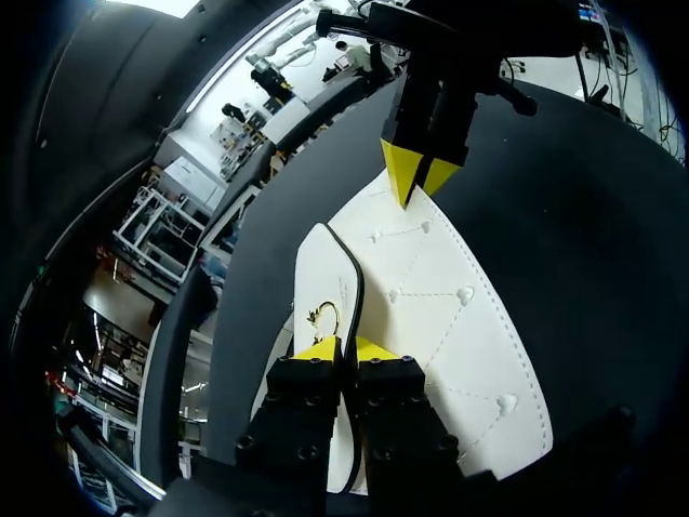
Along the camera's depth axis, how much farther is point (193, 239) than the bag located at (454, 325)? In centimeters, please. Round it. 314 centimeters
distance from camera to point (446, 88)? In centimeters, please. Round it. 9 centimeters
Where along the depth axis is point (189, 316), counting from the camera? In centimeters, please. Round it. 79 centimeters
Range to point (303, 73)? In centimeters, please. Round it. 365 centimeters
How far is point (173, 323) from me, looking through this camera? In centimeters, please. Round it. 76 centimeters
